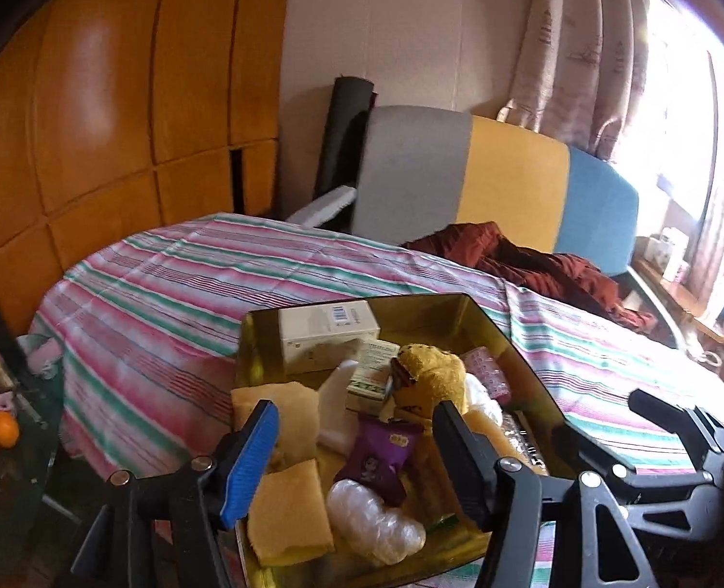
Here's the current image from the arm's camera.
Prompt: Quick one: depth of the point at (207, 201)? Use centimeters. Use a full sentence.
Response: In camera coordinates, the point at (207, 201) has a depth of 97.5 cm.

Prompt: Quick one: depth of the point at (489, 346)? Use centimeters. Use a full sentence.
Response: In camera coordinates, the point at (489, 346) has a depth of 32.2 cm.

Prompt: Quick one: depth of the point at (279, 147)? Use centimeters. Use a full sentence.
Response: In camera coordinates, the point at (279, 147) has a depth of 133.0 cm.

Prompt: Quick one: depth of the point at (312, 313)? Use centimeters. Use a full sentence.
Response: In camera coordinates, the point at (312, 313) has a depth of 31.0 cm.

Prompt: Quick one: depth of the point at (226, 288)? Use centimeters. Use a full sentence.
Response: In camera coordinates, the point at (226, 288) has a depth of 43.7 cm.

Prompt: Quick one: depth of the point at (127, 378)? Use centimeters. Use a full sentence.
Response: In camera coordinates, the point at (127, 378) has a depth of 26.3 cm.

